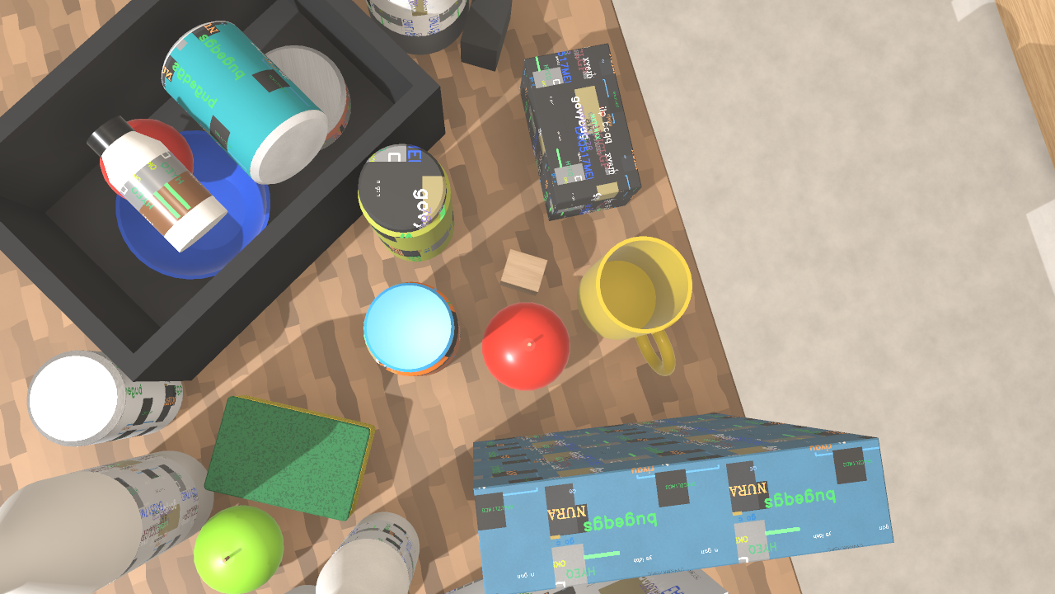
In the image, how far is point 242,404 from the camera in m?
0.652

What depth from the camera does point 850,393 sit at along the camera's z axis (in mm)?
1664

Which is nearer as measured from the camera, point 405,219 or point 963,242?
point 405,219

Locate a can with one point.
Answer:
(96, 401)

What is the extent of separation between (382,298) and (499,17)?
0.899ft

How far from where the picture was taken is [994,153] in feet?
5.687

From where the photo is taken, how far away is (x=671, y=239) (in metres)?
0.729

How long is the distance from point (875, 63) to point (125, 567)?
1.695 m

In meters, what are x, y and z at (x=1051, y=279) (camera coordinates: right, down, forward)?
(1.086, -0.037, 1.715)

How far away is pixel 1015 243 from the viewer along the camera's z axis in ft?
5.635

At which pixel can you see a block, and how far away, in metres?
(485, 32), 0.688 metres

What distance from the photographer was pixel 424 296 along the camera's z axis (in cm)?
57.0

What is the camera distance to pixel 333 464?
25.67 inches

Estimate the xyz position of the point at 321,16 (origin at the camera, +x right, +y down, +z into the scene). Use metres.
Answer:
(-0.165, -0.225, 0.663)

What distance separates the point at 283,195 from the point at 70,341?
0.212 meters

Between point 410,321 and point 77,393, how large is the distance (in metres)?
0.232

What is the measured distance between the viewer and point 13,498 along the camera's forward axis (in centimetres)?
48.6

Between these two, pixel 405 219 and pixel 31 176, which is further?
pixel 31 176

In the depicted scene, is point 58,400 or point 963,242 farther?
point 963,242
